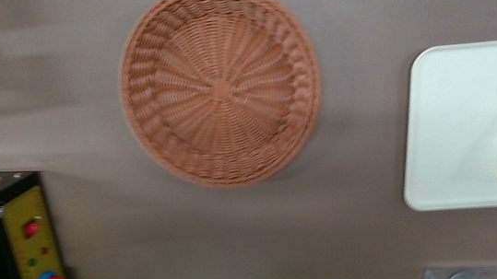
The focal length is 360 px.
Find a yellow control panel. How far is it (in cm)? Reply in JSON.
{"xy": [37, 252], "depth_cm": 62.1}
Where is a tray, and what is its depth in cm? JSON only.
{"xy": [458, 124], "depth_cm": 56.5}
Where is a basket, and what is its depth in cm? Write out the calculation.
Location: (219, 82)
Opposite edges: (120, 83), (321, 83)
Apparent size = 321 - 120 = 201 px
True size: about 29.0 cm
Depth = focal length * true size / apparent size = 360 * 29.0 / 201 = 51.9 cm
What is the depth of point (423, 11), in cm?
51.4
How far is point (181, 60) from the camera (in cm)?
54.4
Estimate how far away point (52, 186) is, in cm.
65.0
